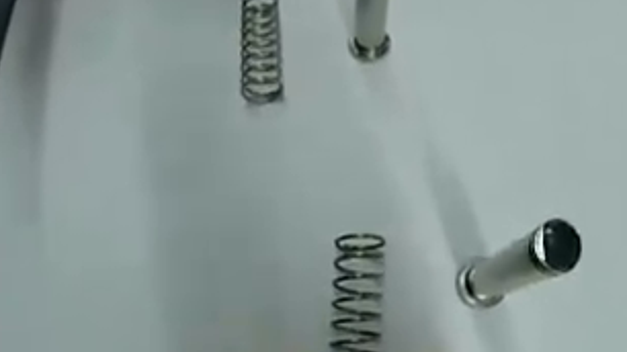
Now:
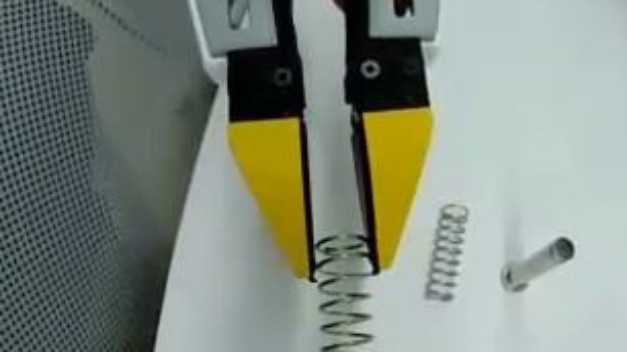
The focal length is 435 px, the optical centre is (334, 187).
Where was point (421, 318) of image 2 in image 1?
[247, 126]
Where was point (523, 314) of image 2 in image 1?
[394, 77]
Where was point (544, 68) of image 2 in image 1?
out of view
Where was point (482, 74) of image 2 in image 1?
out of view
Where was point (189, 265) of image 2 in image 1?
out of view
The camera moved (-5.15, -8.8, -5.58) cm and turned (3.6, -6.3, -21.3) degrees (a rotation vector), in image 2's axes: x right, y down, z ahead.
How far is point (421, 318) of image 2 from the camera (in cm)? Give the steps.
Match in image 1: (247, 126)
Lens distortion: too large to triangulate
Depth ≈ 21.6 cm
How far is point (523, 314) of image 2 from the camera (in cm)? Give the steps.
Match in image 1: (394, 77)
Lens distortion: too large to triangulate
Depth ≈ 21.6 cm
